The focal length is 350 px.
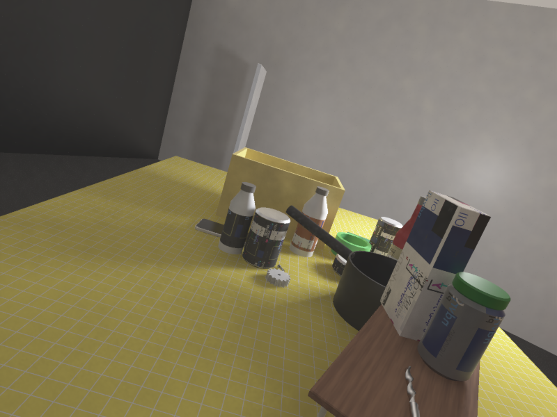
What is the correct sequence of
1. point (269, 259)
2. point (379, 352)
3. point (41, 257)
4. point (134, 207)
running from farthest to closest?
point (134, 207), point (269, 259), point (41, 257), point (379, 352)

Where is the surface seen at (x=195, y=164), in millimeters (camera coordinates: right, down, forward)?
(-336, -180, 1418)

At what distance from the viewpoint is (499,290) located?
0.389m

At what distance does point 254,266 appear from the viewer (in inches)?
27.89

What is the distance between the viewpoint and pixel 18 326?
0.390m

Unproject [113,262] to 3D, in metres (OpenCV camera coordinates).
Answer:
(-0.269, 0.088, 0.569)

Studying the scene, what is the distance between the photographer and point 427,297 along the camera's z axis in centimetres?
43.6

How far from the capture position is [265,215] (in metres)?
0.683

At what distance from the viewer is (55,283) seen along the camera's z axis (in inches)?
18.73

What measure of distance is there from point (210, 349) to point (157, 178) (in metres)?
0.744

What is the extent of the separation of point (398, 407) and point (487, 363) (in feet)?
1.348

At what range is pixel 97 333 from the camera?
16.34 inches

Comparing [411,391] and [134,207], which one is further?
[134,207]

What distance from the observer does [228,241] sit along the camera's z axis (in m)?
0.724

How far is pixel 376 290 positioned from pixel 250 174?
450mm

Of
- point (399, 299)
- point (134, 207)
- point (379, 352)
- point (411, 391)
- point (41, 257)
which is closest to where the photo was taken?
point (411, 391)

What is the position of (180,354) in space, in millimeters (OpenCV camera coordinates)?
(-119, 178, 425)

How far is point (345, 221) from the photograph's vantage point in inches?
50.74

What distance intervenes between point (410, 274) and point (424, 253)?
0.122 ft

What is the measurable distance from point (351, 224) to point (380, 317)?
2.659ft

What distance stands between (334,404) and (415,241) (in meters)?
0.257

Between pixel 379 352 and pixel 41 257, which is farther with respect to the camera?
pixel 41 257

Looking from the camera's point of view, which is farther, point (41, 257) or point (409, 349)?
point (41, 257)
